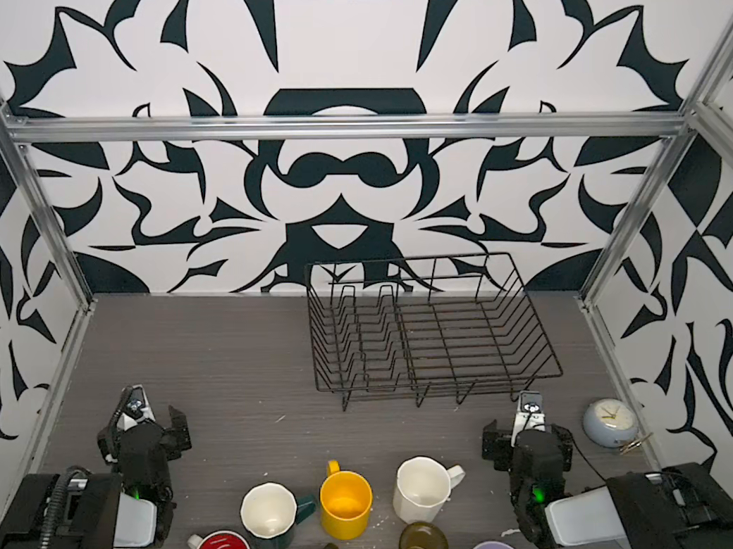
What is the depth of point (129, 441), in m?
0.73
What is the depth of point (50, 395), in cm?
112.6
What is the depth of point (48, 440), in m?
1.04
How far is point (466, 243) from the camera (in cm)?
118.1
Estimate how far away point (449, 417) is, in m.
1.04
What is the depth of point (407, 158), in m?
1.03
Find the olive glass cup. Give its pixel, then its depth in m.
(424, 547), 0.859 m
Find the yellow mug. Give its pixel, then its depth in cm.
(345, 500), 90.2 cm
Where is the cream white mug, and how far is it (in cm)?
(423, 485), 88.8 cm
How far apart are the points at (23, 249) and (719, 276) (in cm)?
125.5
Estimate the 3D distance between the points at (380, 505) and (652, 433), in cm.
57.8
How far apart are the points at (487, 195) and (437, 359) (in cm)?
34.9
